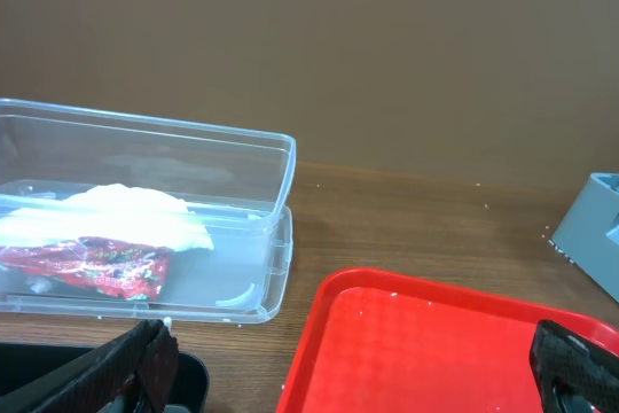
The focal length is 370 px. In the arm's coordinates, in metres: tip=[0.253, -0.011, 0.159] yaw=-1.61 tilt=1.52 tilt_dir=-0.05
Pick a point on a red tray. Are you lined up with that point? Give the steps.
Red tray: at (415, 343)
Going straight down, the gripper lands: below the image
Gap right in the image ≈ 0.082 m
Gap up in the image ≈ 0.156 m
Image right, in the arm's axes = (cos(yaw), sin(yaw)) = (cos(-1.61), sin(-1.61)) = (-0.039, -0.999)
Image up, in the arm's axes = (-sin(yaw), cos(yaw)) = (0.999, -0.039)
Move = gap right · image right + gap up · image up = 0.082 · (-0.039, -0.999) + 0.156 · (0.999, -0.039) = (0.153, -0.088) m
Goal = tip + move = (0.253, -0.011) + (0.153, -0.088) = (0.406, -0.099) m
Length of the move = √(0.153² + (-0.088)²) = 0.177 m
Lined up (within 0.02 m)? 0.177 ≥ 0.02, so no
